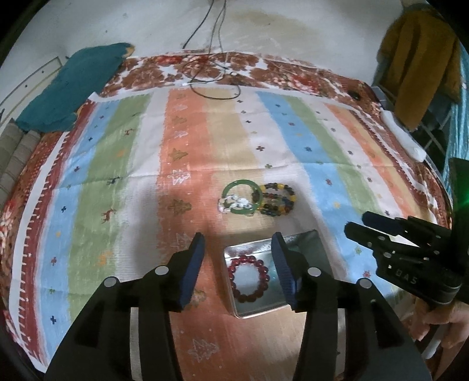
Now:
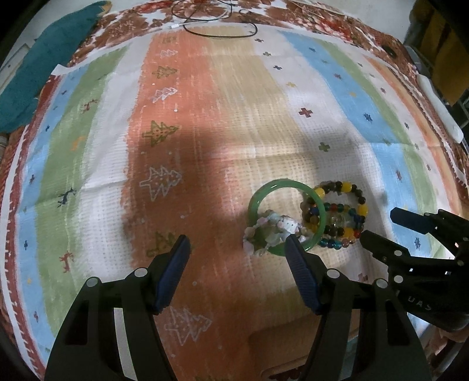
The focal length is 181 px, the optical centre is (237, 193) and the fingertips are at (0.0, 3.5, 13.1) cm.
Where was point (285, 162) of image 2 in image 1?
[244, 173]
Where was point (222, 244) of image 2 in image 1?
[207, 206]
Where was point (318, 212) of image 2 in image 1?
[260, 195]
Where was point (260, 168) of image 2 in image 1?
[230, 175]
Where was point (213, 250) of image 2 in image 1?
[202, 208]
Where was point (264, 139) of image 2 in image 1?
[233, 161]
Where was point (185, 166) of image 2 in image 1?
[192, 171]
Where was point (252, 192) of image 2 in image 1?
[225, 185]
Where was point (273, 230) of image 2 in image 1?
[234, 202]
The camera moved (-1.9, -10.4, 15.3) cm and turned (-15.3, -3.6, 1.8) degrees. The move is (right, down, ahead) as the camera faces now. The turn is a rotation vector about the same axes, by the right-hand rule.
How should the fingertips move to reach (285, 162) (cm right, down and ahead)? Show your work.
In image 1: (244, 173)
Lens distortion: small
With the camera's turn undone = (244, 173) rotated by (15.3, 3.6, -1.8) degrees = (255, 121)
Parallax in y = 121 − 162 = -41 px
Pixels from centre = 121 − 193 = -72 px
Depth = (focal length × move down − pixels from centre × move ahead) / parallax = (181 × (-10.4) − (-72) × 15.3) / (-41) = (-1882.4 − (-1101.6)) / (-41) = -780.8 / (-41) = 19.0 cm
Right of the camera ≈ 5.2 cm
Down from the camera ≈ -3.4 cm
From the fingertips = (right, down, depth) − fingertips = (5.2, -3.4, 19.0) − (0.0, 3.5, 13.1) = (5.2, -6.9, 5.9) cm
Is that point where the fingertips would close? no
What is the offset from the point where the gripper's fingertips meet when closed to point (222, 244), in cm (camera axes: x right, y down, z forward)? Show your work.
In image 1: (207, 206)
Lens distortion: small
With the camera's turn undone = (207, 206) rotated by (15.3, 3.6, -1.8) degrees = (218, 158)
Parallax in y = 158 − 244 = -86 px
Pixels from centre = 158 − 193 = -35 px
Depth = (focal length × move down − pixels from centre × move ahead) / parallax = (181 × (-10.4) − (-35) × 15.3) / (-86) = (-1882.4 − (-535.5)) / (-86) = -1346.9 / (-86) = 15.7 cm
Right of the camera ≈ -1.4 cm
Down from the camera ≈ 4.6 cm
From the fingertips = (right, down, depth) − fingertips = (-1.4, 4.6, 15.7) − (0.0, 3.5, 13.1) = (-1.4, 1.1, 2.6) cm
Is that point where the fingertips would close? no
